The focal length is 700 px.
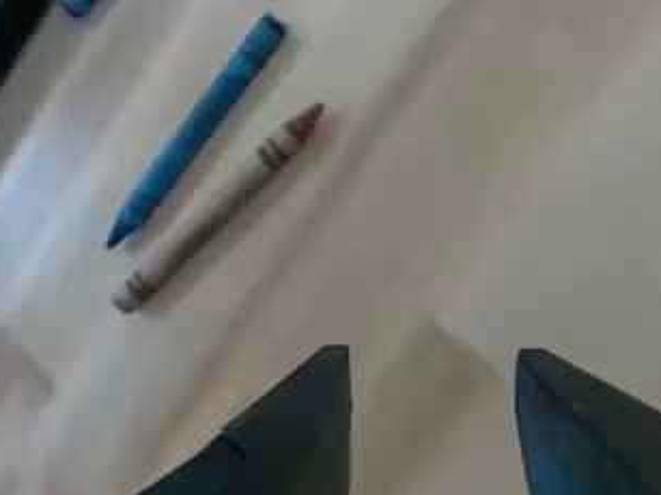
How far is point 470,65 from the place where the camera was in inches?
7.55

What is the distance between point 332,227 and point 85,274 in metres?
0.09

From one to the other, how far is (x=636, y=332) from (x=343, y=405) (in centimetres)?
10.7

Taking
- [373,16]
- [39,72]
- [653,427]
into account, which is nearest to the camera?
[653,427]

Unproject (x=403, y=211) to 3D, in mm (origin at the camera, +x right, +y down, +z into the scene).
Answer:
(21, -10, 195)

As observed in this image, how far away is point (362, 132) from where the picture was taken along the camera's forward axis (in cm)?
20.3

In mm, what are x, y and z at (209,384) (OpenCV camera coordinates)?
(-36, 42, 215)

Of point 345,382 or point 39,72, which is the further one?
point 39,72

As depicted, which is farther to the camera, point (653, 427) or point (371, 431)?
point (371, 431)

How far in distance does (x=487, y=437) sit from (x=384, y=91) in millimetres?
101

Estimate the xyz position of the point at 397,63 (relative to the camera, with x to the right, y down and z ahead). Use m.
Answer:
(0.019, -0.053, 0.201)

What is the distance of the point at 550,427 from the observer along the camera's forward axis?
8.7 centimetres

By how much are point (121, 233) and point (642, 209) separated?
160mm

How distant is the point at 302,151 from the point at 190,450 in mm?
97

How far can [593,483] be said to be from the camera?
7.5cm

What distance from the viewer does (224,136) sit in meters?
0.22

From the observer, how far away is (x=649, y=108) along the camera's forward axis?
171 millimetres

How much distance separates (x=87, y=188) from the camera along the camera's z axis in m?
0.24

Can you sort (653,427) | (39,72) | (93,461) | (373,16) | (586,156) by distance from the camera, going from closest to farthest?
(653,427)
(586,156)
(373,16)
(93,461)
(39,72)

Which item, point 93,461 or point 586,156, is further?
point 93,461

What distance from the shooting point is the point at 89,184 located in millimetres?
244

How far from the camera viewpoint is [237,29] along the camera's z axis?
225 millimetres

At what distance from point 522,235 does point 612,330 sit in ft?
0.11
